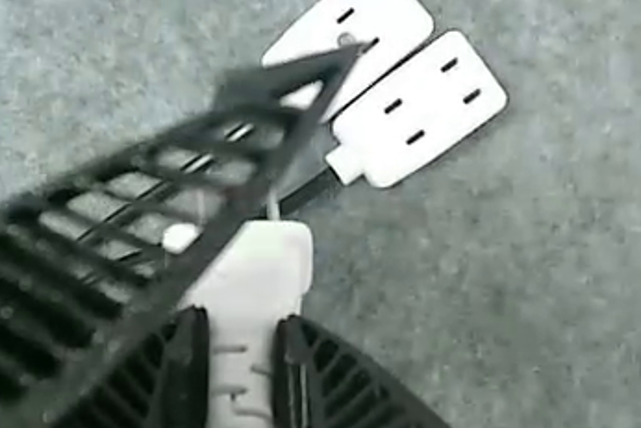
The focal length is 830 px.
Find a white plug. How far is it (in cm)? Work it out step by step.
Location: (441, 93)
Edge pixels: (334, 172), (484, 63)
Span in pixels = √((484 - 334)² + (172 - 63)²) = 185 px
Physical span ≈ 5.7 cm
Depth = focal length × physical span / span in pixels = 830 × 5.7 / 185 = 25.6 cm
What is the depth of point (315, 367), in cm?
12.4
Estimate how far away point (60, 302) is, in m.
0.079
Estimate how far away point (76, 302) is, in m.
0.080
